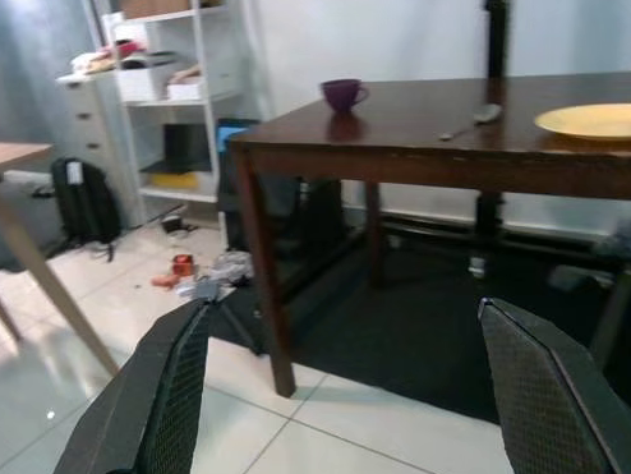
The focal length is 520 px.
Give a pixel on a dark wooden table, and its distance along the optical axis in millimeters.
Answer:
[419, 153], 821 millimeters

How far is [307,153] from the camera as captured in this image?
93.6 centimetres

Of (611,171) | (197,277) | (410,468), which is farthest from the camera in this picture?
(197,277)

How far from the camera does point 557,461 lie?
0.080 metres

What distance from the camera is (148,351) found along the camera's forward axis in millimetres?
85

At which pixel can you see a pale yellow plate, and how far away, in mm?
(615,120), 805 mm

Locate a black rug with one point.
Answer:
(443, 330)

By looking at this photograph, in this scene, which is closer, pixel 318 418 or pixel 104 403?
pixel 104 403

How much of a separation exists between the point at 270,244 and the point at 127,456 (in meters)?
1.033

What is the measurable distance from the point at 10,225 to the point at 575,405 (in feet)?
3.994

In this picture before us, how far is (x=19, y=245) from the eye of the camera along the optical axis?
1093 millimetres

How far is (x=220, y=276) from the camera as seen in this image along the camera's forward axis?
1783 mm

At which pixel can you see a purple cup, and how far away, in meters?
[342, 93], 1.098 meters

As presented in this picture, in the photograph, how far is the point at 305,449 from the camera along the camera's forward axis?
42.67 inches

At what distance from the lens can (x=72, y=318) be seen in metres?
1.187

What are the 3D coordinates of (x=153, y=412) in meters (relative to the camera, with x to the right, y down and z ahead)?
(-0.023, 0.025, 0.073)

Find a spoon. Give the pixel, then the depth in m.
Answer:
[482,115], 0.931 m

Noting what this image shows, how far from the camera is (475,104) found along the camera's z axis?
1040 mm

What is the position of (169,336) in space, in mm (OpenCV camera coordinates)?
(-26, 18, 90)

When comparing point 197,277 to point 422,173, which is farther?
point 197,277

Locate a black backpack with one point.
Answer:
(87, 210)

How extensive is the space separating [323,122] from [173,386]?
101.8 cm
